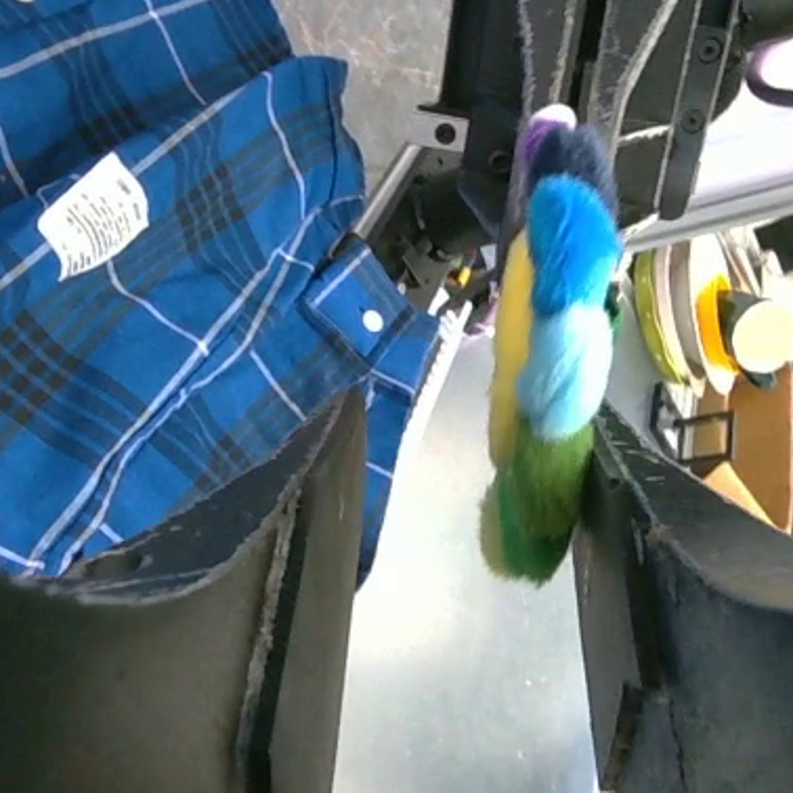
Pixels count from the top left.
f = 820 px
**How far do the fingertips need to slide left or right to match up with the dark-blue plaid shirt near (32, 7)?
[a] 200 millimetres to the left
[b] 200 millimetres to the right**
a

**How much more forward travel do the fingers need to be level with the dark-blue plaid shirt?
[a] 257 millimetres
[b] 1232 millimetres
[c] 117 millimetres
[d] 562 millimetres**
a

